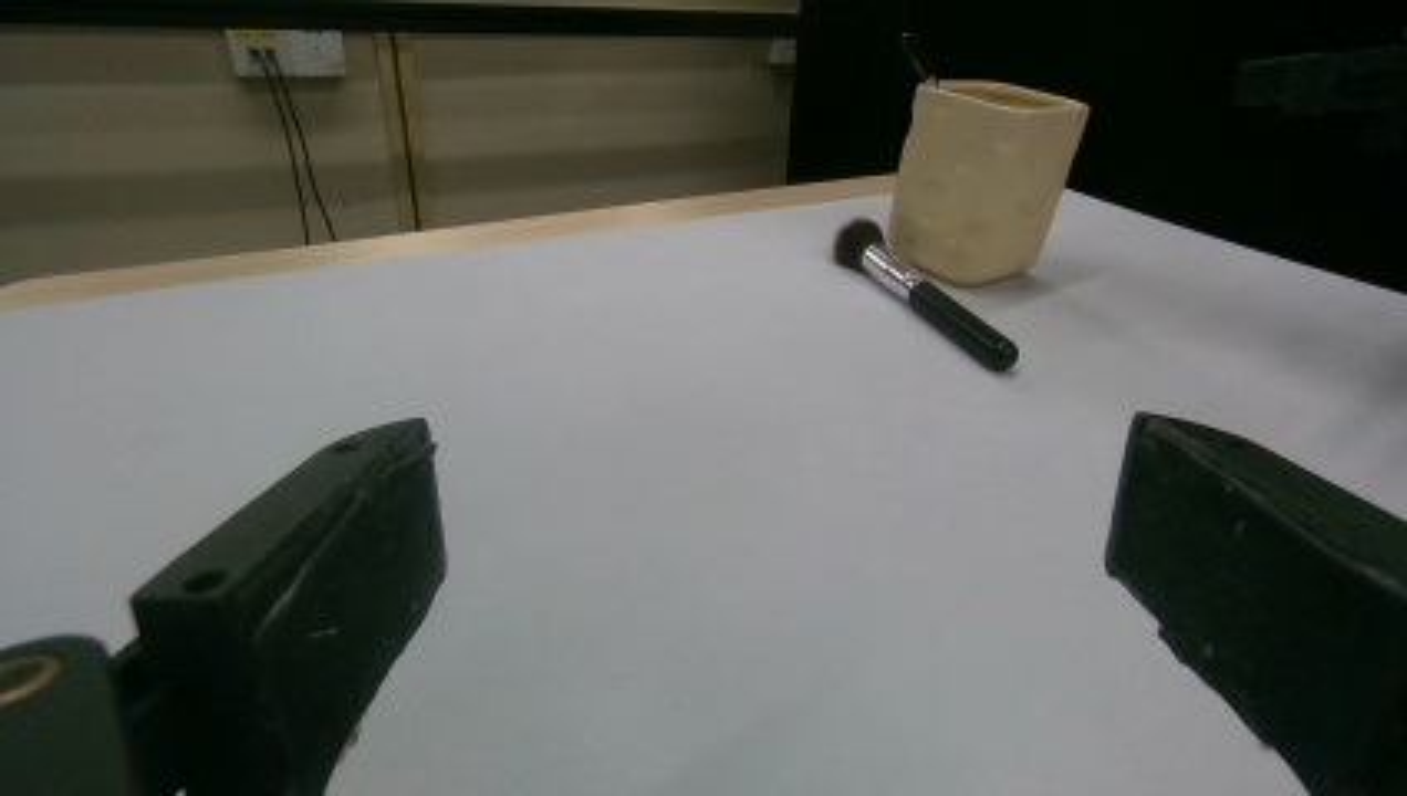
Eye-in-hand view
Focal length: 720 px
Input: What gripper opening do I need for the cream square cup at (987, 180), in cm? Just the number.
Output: 9.9
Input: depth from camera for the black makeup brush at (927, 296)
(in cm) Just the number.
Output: 40.5
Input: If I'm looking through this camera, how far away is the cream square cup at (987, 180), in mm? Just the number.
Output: 414
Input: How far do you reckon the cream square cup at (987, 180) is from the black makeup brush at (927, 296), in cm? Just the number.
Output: 7.9
